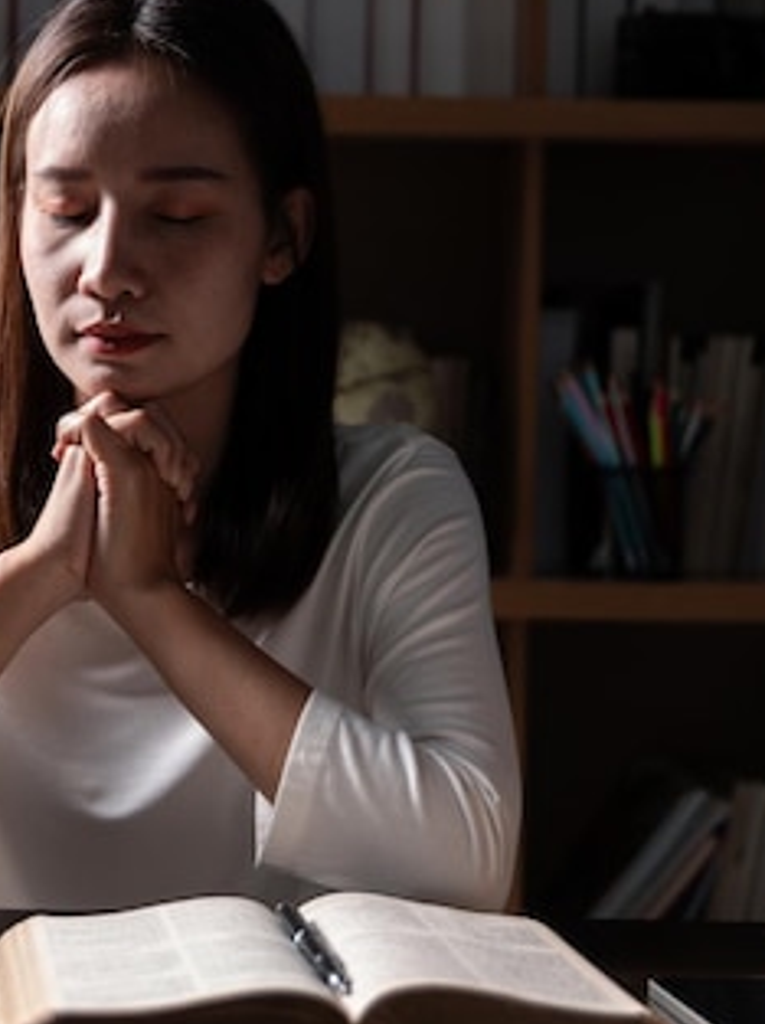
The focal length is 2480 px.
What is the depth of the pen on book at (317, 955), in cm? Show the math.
Edges: (281, 904), (346, 994)
Physical span ≈ 5.3 cm
Span in the image = √((346 - 281)² + (994 - 904)²) = 111 px
Depth = focal length × physical span / span in the image = 2480 × 5.3 / 111 = 118.4 cm
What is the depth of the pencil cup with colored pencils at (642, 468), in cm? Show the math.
Edges: (621, 377), (621, 575)
Physical span ≈ 19.5 cm
Span in the image = 575 - 377 = 198 px
Depth = focal length × physical span / span in the image = 2480 × 19.5 / 198 = 244.2 cm
